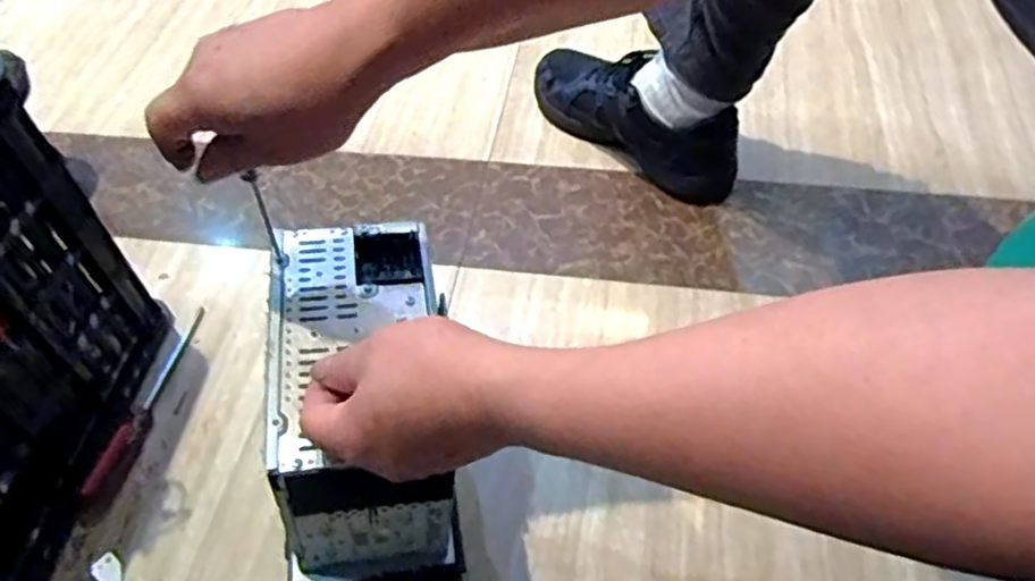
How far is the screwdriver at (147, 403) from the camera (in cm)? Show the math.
Edge pixels: (196, 309), (90, 501)
Real size across the view ≈ 19.5 cm
Size in pixels = √((196 − 90)² + (501 − 309)²) = 219 px
Focal length ≈ 750 px
Depth = focal length × real size ÷ size in pixels = 750 × 19.5 ÷ 219 = 66.8 cm
